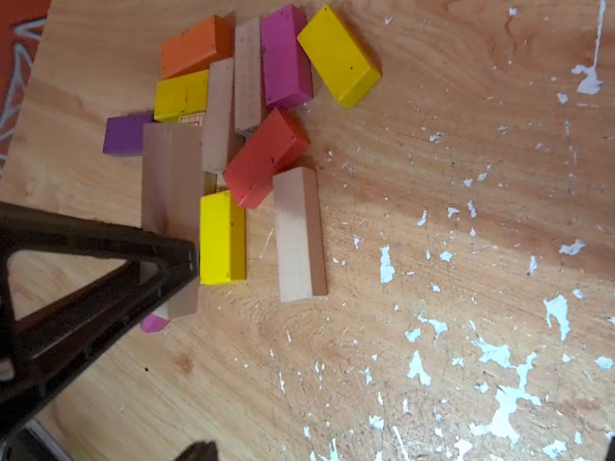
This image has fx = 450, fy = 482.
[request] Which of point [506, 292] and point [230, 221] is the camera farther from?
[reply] Point [230, 221], it's more distant.
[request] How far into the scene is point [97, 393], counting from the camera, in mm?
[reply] 413 mm, roughly.
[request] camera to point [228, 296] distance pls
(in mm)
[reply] The depth is 333 mm.
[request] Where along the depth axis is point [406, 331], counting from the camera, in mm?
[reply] Approximately 243 mm.
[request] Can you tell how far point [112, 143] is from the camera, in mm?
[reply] Somewhere near 425 mm.
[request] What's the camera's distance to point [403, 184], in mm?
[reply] Close to 253 mm.
